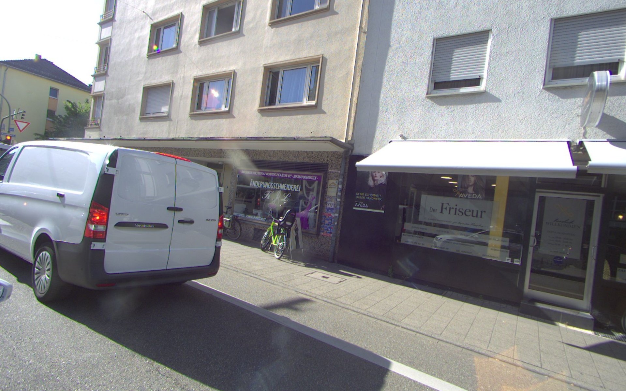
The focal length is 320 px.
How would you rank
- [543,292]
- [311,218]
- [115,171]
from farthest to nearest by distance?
[311,218] → [543,292] → [115,171]

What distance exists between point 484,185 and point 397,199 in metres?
1.88

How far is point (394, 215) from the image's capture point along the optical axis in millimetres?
7690

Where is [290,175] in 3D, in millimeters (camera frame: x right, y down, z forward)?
(-700, -823, 9474)

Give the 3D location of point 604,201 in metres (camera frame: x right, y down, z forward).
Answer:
(5.37, -0.06, 5.95)

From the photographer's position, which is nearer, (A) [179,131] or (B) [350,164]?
(B) [350,164]

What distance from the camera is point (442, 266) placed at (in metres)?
7.10

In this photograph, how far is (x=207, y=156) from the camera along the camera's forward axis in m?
11.8

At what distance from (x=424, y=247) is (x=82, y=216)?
642 centimetres

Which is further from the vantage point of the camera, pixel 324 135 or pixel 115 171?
pixel 324 135

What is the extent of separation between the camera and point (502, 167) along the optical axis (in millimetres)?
4910

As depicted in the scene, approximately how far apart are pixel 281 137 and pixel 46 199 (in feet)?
17.8

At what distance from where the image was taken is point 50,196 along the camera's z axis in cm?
382

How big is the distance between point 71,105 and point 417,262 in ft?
152

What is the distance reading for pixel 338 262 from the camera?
854cm

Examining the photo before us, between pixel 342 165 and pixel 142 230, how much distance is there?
18.5ft

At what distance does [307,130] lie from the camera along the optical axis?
30.8 ft

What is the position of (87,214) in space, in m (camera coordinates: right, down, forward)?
(-2.36, 0.10, 3.35)

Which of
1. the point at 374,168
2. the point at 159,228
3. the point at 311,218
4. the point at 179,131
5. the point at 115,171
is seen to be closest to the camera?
the point at 115,171

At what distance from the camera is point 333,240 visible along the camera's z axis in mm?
8517

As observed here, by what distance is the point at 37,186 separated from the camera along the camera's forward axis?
4.13 meters

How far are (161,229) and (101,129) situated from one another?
52.8 ft
